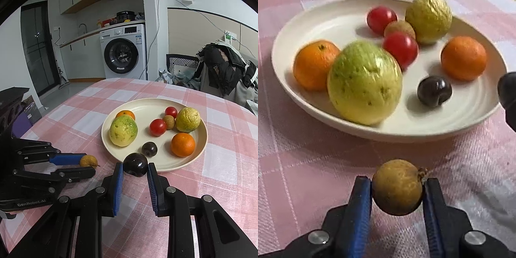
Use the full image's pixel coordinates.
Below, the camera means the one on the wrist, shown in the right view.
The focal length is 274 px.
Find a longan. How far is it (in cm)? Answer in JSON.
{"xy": [398, 192], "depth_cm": 11.0}
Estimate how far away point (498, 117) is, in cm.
21.1
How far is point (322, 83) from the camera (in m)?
0.185
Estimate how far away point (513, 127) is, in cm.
12.8
